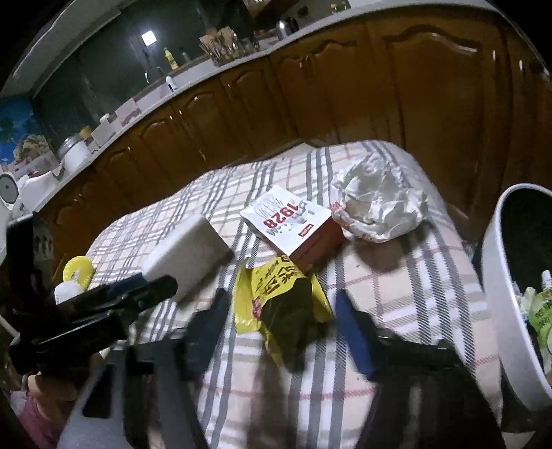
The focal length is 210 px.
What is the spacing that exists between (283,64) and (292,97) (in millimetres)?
230

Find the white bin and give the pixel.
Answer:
(500, 276)

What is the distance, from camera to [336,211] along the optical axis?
0.133 m

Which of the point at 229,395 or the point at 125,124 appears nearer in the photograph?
the point at 229,395

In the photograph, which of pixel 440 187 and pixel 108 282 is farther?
pixel 440 187

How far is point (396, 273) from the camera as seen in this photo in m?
0.125

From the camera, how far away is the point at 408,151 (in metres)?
0.622

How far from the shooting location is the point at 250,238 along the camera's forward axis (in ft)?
0.685

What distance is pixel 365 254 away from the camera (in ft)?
0.478

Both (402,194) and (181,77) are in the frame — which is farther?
(181,77)

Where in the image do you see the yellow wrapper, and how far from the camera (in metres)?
(276,304), 0.103 metres

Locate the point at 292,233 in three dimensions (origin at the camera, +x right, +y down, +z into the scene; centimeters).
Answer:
(0.9, -0.1, 14.8)

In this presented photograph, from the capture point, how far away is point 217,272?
191 mm

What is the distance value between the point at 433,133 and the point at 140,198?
1.534 meters

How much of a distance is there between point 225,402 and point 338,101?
1039 millimetres

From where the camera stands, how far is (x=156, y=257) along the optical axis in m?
0.152

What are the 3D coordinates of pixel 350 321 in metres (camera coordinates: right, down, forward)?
(0.032, 0.039, 0.087)

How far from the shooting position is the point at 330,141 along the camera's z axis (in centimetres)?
108.3

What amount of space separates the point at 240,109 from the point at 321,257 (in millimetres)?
1290
